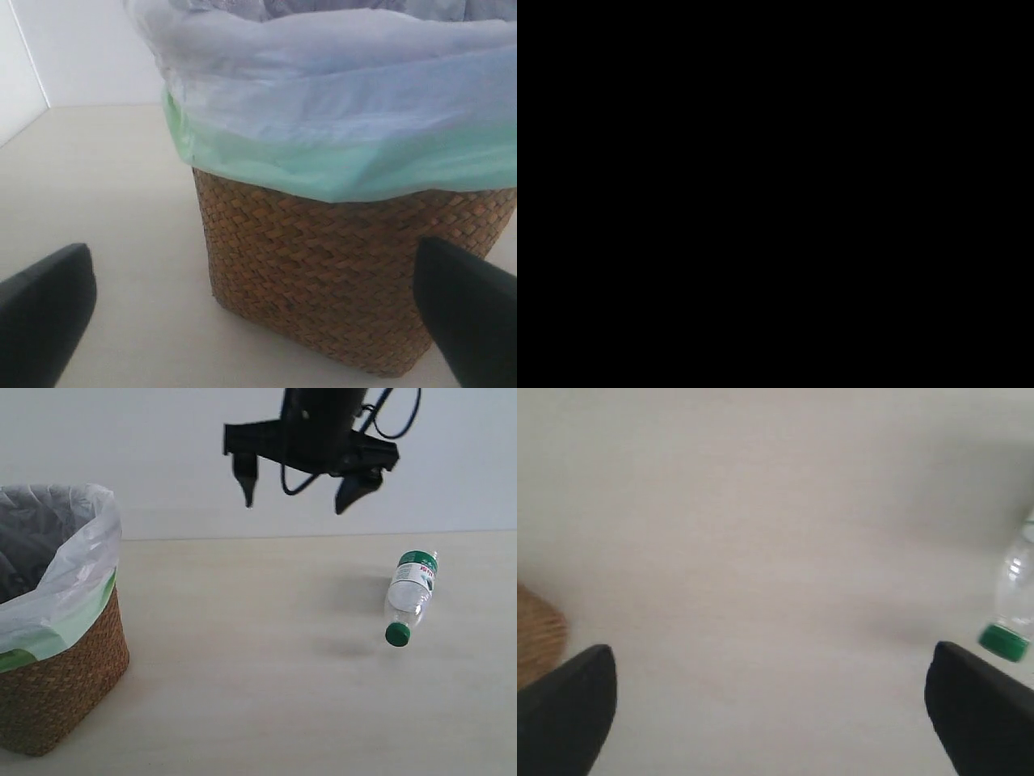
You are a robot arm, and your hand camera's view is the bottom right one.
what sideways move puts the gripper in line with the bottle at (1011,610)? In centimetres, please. 20.0 cm right.
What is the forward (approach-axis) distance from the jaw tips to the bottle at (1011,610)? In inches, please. 7.7 in.
